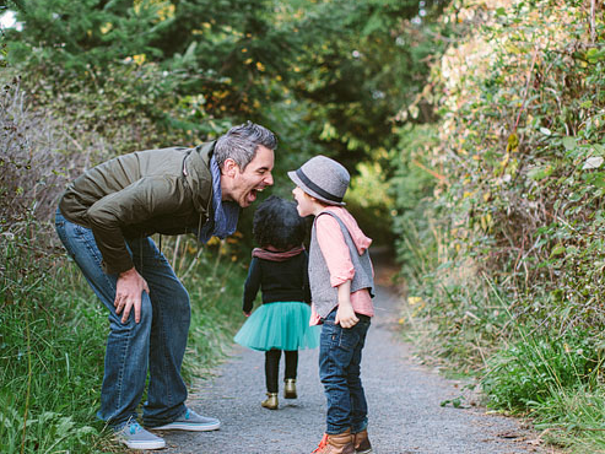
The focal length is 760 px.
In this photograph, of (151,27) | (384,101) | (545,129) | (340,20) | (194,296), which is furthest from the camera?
(384,101)

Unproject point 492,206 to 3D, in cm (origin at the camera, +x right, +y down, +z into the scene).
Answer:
(158, -17, 641)

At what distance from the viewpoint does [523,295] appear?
242 inches

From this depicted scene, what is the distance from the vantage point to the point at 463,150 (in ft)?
23.9

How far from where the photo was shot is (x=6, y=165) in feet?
15.8

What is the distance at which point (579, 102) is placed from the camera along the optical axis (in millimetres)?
5434

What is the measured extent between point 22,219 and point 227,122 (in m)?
5.11

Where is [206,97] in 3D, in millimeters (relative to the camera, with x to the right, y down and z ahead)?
(-1478, -1998, 11522)

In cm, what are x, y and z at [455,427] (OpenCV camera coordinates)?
(93, 123, 474)

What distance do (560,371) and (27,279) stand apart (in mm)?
3419

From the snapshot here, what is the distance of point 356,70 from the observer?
16.6 meters

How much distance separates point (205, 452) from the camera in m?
4.15

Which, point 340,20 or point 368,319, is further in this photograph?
point 340,20

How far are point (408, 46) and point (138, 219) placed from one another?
11.1 m

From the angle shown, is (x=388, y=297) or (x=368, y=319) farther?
(x=388, y=297)

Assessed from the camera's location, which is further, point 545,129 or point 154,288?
point 545,129

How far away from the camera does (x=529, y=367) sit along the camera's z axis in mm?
4954

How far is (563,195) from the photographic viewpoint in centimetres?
564

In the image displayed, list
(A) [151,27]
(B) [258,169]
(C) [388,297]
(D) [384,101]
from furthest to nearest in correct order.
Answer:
(D) [384,101], (C) [388,297], (A) [151,27], (B) [258,169]

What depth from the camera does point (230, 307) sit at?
9116mm

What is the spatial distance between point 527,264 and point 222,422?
278 cm

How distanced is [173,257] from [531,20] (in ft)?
13.9

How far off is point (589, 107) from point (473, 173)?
66.2 inches
